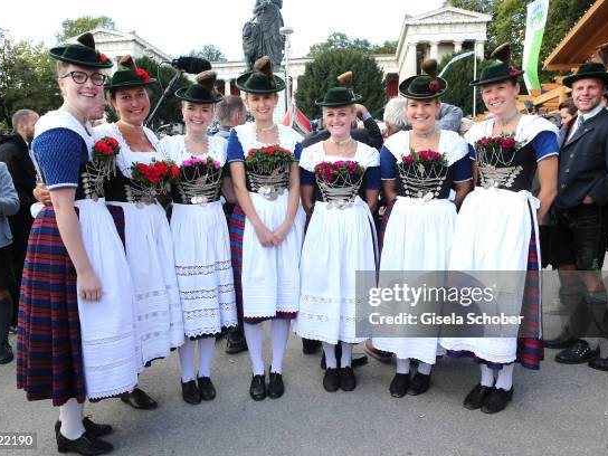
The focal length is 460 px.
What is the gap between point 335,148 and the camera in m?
3.74

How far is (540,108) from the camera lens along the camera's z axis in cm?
1195

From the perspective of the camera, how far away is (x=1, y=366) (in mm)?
4437

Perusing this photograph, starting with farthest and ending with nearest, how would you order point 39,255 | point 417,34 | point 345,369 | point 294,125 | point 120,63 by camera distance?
point 417,34 > point 294,125 > point 345,369 > point 120,63 > point 39,255

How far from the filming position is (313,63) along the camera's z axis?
37.8 metres

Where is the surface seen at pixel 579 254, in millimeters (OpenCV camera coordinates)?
(2559, 244, 4365)

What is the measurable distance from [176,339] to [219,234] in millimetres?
827

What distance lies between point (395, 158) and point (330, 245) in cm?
88

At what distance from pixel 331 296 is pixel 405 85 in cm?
178

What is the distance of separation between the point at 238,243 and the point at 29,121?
366 centimetres

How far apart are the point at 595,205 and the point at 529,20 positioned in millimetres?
8221

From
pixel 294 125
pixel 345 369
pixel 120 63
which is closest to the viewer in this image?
pixel 120 63

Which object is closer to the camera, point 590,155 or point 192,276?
point 192,276

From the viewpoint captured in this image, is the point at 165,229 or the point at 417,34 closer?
the point at 165,229

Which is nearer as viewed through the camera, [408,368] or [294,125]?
[408,368]

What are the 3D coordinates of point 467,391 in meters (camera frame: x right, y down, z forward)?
(1.30, 1.30, 3.72)

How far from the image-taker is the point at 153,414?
136 inches

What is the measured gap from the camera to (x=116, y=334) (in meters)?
2.72

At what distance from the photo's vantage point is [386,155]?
149 inches

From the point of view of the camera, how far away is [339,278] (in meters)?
3.59

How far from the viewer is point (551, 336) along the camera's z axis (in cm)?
490

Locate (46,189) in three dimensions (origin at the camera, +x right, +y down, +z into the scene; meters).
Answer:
(-1.54, -0.23, 2.73)

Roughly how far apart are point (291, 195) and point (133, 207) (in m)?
1.21
